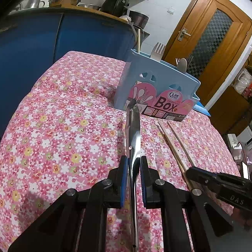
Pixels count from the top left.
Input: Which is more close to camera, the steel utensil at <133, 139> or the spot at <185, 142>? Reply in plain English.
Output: In the comparison between the steel utensil at <133, 139> and the spot at <185, 142>, the closer to the camera is the steel utensil at <133, 139>.
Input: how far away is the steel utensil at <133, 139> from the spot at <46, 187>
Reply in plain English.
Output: Measured point to point, the spot at <46, 187> and the steel utensil at <133, 139> are 11.6 cm apart.
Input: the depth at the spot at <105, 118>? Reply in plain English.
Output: The distance between the lens and the spot at <105, 118> is 20.0 cm.
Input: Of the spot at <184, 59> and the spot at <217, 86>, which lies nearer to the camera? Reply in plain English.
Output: Of the spot at <184, 59> and the spot at <217, 86>, the shallower in depth is the spot at <184, 59>.
